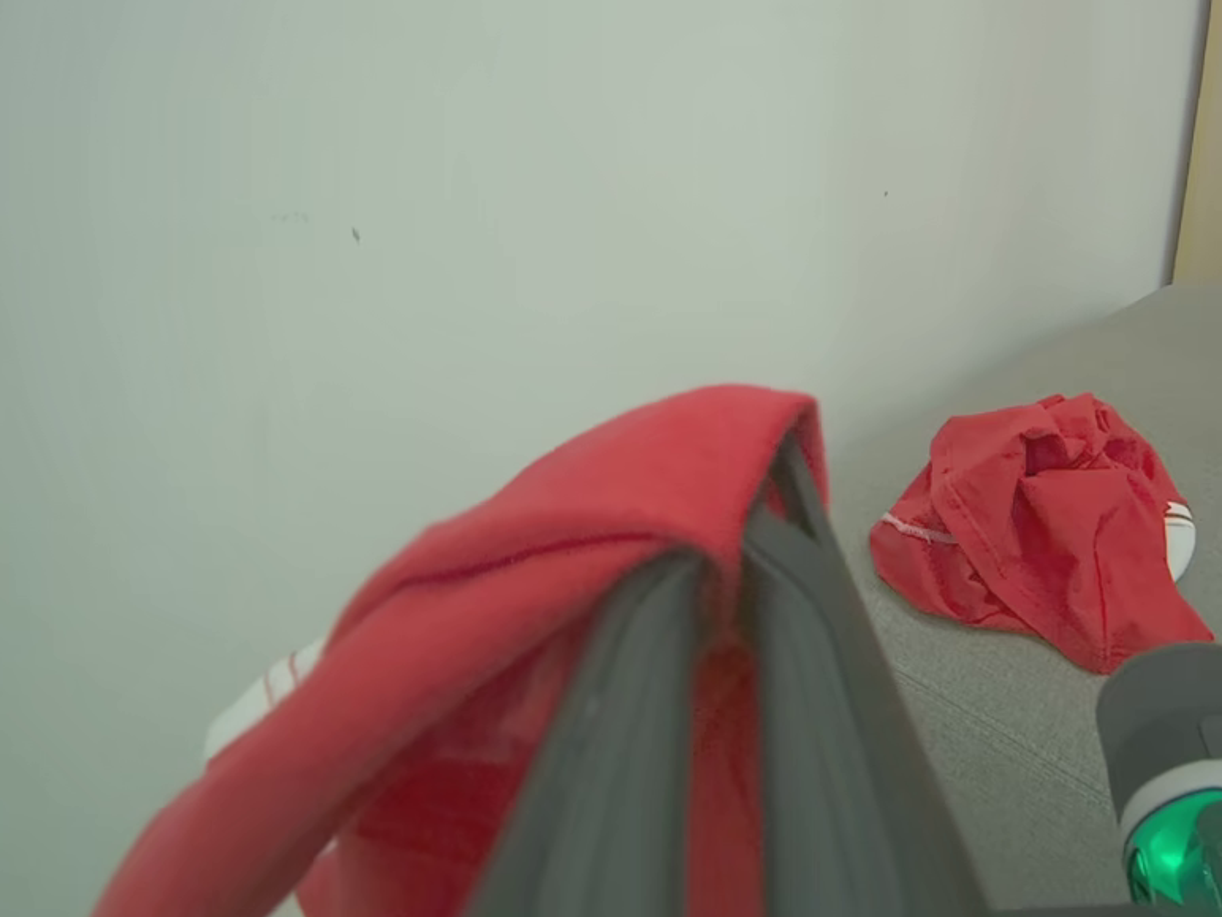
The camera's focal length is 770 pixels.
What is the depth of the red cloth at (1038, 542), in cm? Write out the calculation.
Actual span ≈ 19.3 cm
Edge pixels: (882, 576), (1163, 516)
Span in pixels = sqrt((1163 - 882)^2 + (576 - 516)^2) = 287 px
Depth = focal length * actual span / span in pixels = 770 * 19.3 / 287 = 51.8 cm
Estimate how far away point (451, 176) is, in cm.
54.1
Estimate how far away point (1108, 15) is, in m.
1.136
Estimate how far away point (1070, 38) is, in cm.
108.0
